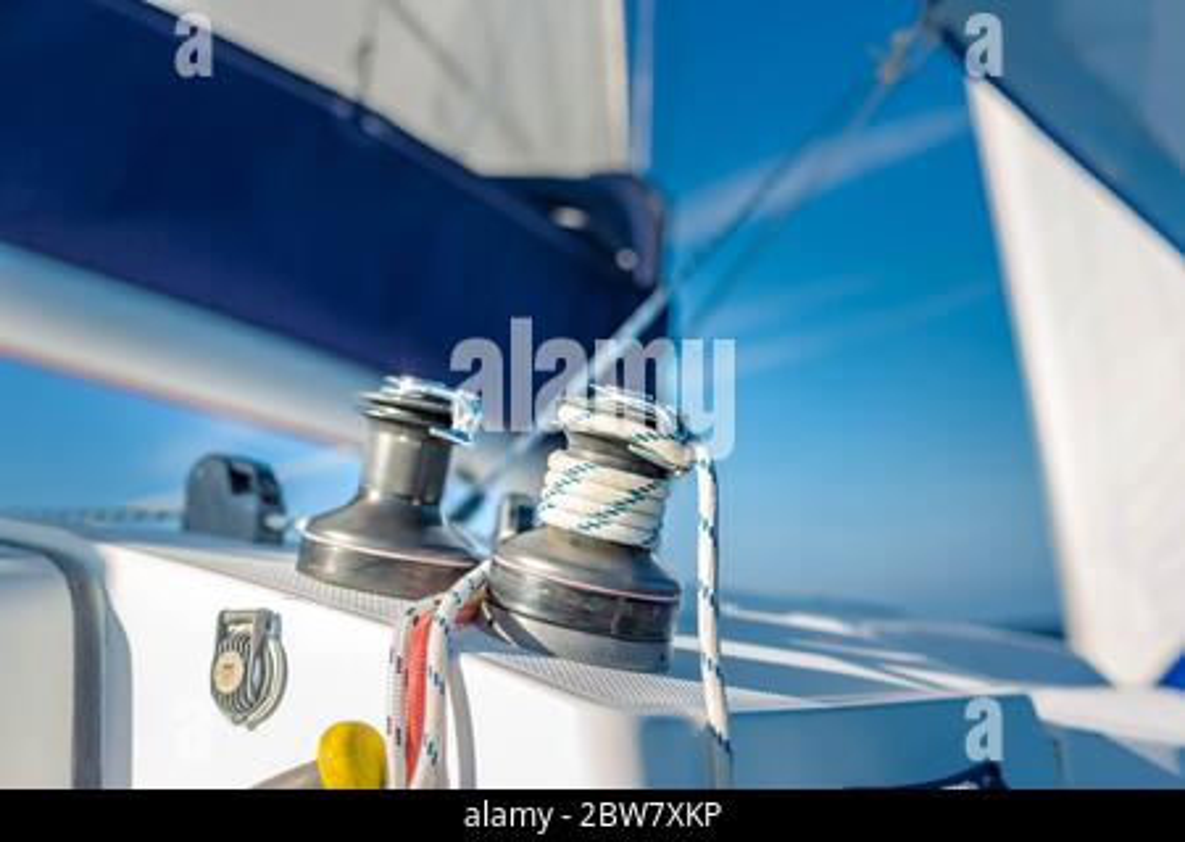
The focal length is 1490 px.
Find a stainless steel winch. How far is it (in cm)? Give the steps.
Position in the image: (591, 569)
Edge pixels: (575, 659), (622, 393)
Apparent size = sqrt((622 - 575)**2 + (659 - 393)**2) = 270 px
Physical size ~ 16.5 cm
Depth = focal length * physical size / apparent size = 1490 * 16.5 / 270 = 91.1 cm
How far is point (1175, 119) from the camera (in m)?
1.200
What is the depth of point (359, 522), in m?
1.057
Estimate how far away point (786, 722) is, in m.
0.855
